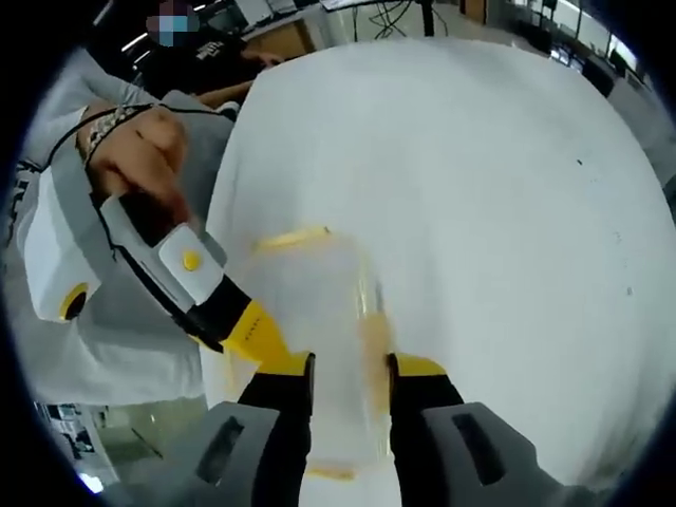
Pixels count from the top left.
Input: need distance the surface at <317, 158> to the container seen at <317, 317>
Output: ~191 millimeters
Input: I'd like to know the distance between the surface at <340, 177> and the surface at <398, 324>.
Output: ~170 millimeters
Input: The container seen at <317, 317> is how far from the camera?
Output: ~206 millimeters
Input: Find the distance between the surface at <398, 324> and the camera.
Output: ~188 millimeters
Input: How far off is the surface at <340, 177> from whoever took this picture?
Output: ~246 millimeters
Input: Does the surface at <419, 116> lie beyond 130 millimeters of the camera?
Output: yes
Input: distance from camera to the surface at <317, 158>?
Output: ~264 millimeters
